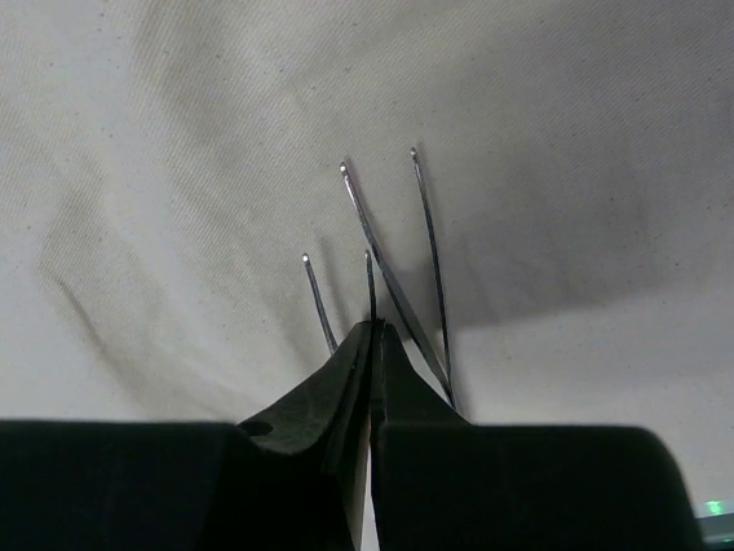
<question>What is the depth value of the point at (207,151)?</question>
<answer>roughly 122 mm</answer>
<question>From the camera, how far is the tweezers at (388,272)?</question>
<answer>roughly 137 mm</answer>
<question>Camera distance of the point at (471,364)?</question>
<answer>roughly 154 mm</answer>
